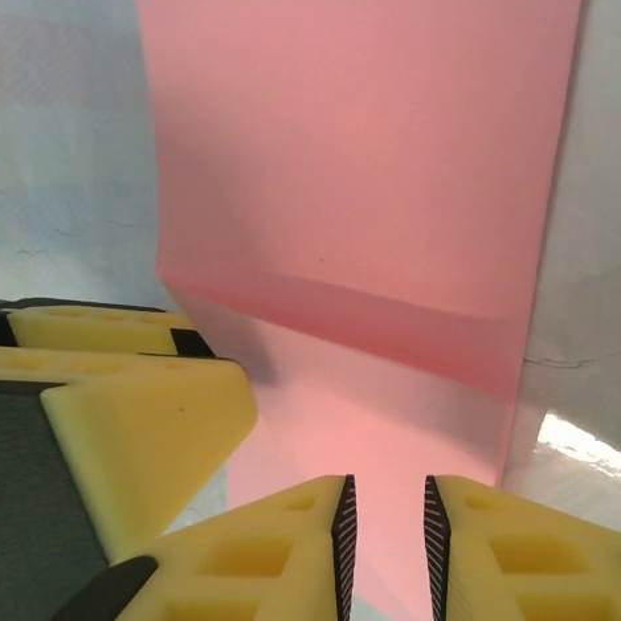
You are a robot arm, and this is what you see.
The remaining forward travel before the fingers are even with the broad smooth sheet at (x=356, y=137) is 2.2 in.
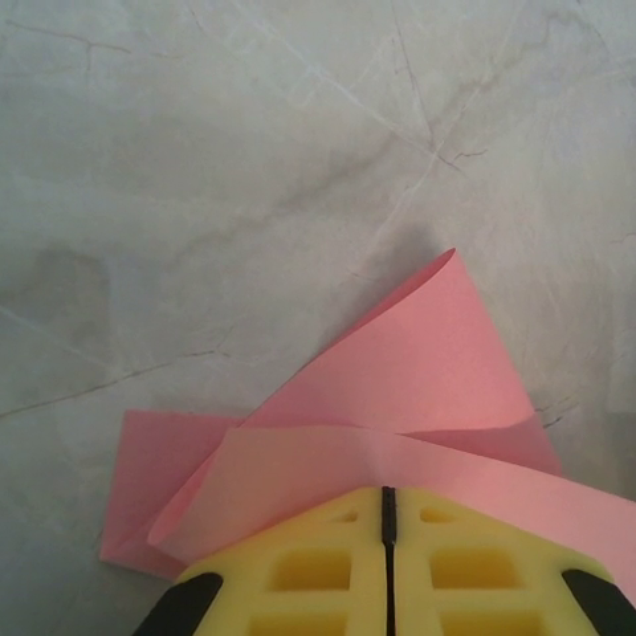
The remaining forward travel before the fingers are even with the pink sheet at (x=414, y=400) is 0.5 in.
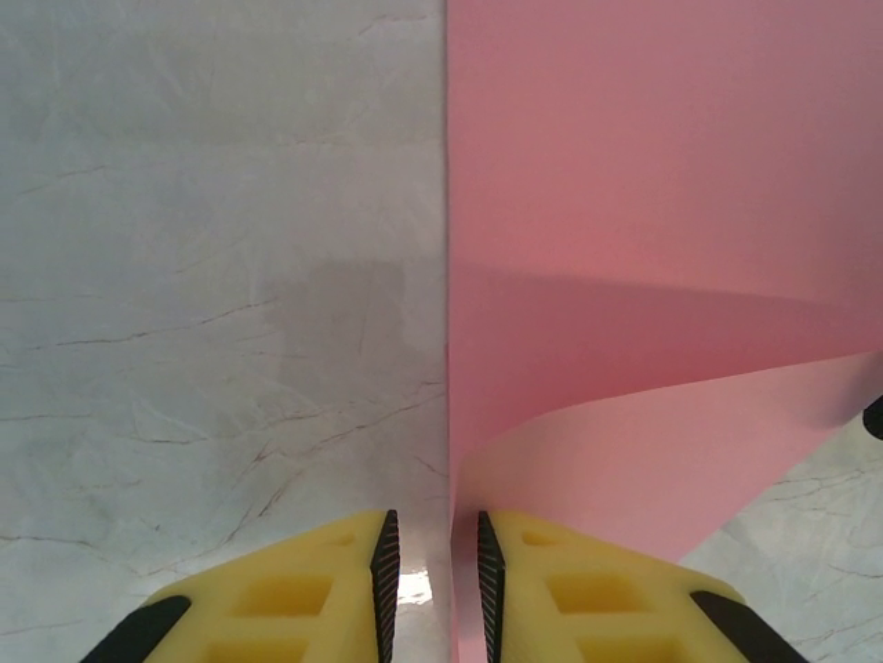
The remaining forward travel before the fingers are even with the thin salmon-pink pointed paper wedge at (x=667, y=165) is 2.7 in.
